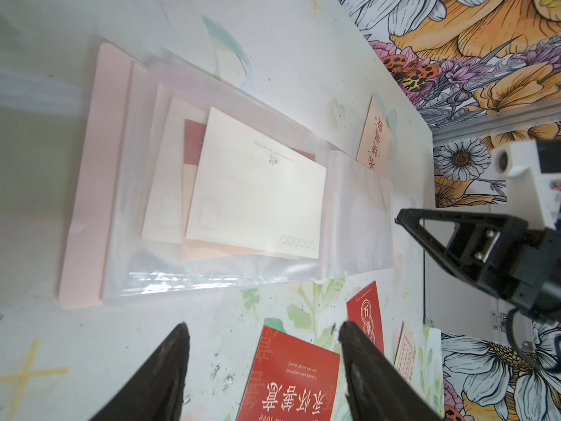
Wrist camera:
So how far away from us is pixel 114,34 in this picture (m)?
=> About 0.142 meters.
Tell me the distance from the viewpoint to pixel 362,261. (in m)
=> Around 0.337 meters.
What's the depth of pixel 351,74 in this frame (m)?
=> About 0.374 meters.
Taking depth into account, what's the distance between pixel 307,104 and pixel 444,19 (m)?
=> Roughly 0.315 meters.
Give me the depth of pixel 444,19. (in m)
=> It's roughly 0.395 meters from the lens.
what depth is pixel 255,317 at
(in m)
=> Roughly 0.210 meters.
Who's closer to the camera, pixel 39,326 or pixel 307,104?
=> Looks like pixel 39,326.
